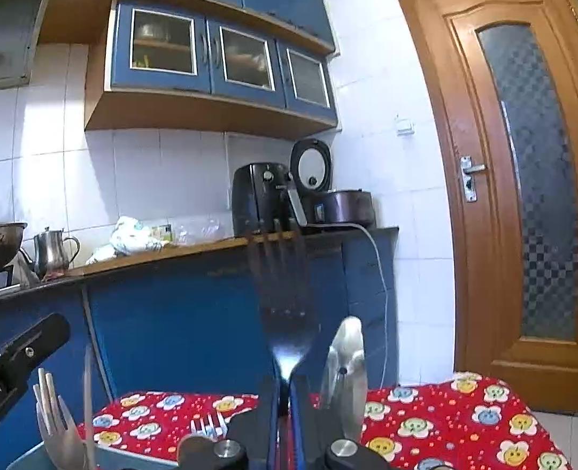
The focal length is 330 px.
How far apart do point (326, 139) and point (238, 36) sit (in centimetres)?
69.8

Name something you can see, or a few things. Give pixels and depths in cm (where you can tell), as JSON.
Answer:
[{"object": "dark fork", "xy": [283, 300]}, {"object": "red flowered cloth", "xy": [467, 428], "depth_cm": 25.8}, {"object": "blue kitchen counter", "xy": [173, 305], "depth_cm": 68.5}]

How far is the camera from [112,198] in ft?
3.52

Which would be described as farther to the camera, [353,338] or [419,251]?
[419,251]

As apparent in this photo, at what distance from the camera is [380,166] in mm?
1452

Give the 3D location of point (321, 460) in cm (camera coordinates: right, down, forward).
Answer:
(0.9, 5.6, 6.8)

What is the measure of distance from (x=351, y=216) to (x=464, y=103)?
0.69 meters

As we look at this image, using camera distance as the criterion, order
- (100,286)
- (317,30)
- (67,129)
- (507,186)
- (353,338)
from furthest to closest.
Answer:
1. (317,30)
2. (507,186)
3. (67,129)
4. (100,286)
5. (353,338)

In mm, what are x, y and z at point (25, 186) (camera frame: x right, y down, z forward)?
(-877, -218, 842)

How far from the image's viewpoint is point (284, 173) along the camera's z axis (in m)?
1.23

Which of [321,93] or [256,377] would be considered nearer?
[256,377]

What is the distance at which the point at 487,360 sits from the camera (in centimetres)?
110.5

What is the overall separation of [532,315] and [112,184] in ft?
5.46

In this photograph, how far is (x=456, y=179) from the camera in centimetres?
119.1

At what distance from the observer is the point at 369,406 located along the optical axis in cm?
33.9

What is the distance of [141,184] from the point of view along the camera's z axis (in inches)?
45.74

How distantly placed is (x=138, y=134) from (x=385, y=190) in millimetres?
1075

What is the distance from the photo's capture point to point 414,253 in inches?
53.96
